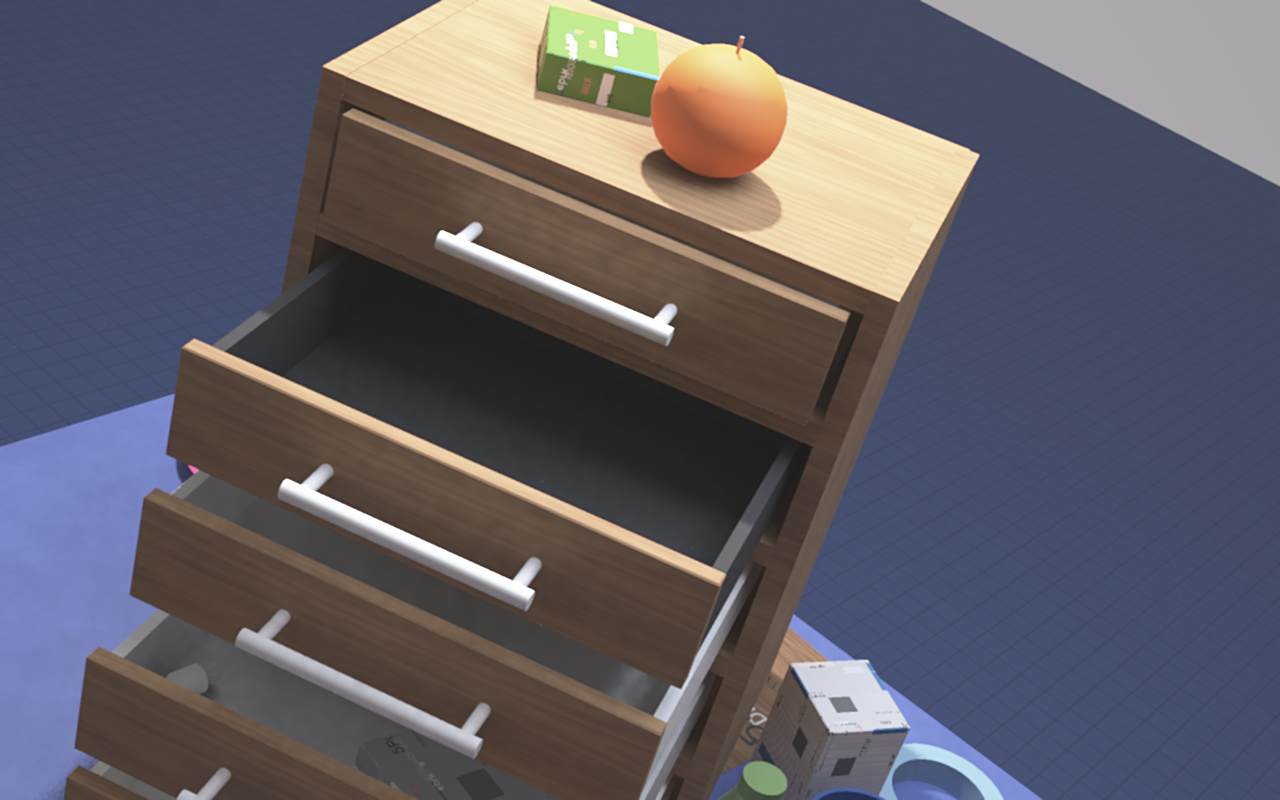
Query: what's the gap in depth from the plug seen at (197,676) to the surface at (911,522)
Give it in cm. Digits only.
Result: 223.9
Query: I'd like to know the distance between the surface at (620,531) and the box seen at (832,729). Give it in cm. Digits only.
Result: 36.1
Query: What is the depth value of the surface at (368,191)? Give it in cm. Digits only.
Result: 104.4
